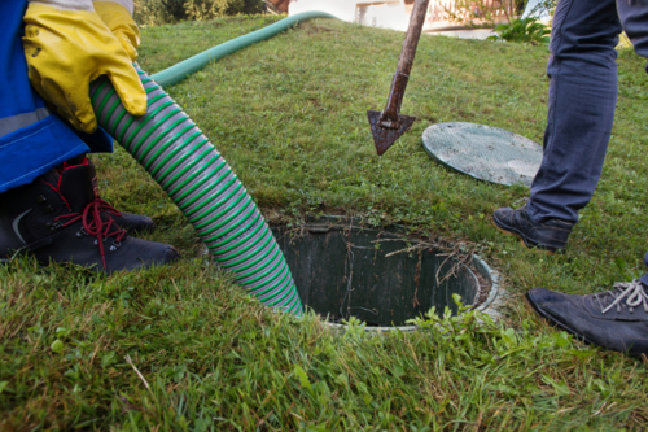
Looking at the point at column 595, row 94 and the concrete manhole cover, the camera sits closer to the point at column 595, row 94.
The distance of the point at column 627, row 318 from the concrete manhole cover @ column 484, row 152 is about 114 cm.
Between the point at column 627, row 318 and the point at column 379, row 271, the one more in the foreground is the point at column 627, row 318.
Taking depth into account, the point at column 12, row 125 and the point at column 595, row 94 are 125 cm apart.
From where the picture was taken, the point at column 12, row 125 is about 81 cm away.
